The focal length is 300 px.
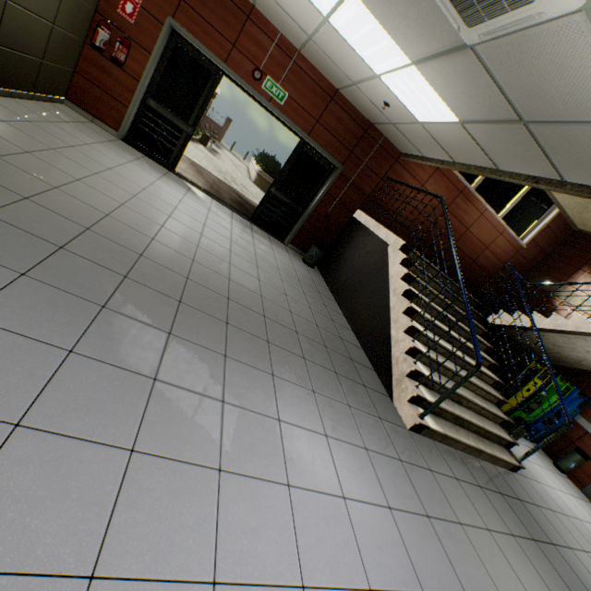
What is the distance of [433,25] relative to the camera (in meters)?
2.69

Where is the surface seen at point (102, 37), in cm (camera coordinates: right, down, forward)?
(-322, -429, 491)

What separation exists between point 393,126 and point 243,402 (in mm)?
5728

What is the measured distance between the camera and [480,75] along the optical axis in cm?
284

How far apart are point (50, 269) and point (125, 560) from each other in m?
1.92

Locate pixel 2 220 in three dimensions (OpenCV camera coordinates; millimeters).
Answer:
(-2207, -567, 2225)

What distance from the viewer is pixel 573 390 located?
6383 mm

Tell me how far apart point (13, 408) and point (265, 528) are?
1389mm

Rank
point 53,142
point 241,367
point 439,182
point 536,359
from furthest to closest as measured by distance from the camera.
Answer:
1. point 439,182
2. point 536,359
3. point 53,142
4. point 241,367

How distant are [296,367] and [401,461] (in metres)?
1.39

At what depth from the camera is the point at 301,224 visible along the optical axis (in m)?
7.26

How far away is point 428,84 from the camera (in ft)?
11.8

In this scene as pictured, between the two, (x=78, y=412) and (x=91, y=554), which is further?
(x=78, y=412)

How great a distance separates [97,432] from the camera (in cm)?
149

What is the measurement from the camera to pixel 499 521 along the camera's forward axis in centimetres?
323

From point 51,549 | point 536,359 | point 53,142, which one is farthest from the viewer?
point 536,359

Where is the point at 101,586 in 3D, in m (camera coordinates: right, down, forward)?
(-0.72, 1.08, 1.09)

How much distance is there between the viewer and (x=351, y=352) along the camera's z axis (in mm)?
4480

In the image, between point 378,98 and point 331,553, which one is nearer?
point 331,553

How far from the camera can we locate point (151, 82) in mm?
5641

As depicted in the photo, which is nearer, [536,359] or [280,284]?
[280,284]

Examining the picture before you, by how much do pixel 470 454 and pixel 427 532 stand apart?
7.60 feet

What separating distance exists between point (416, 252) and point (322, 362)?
109 inches
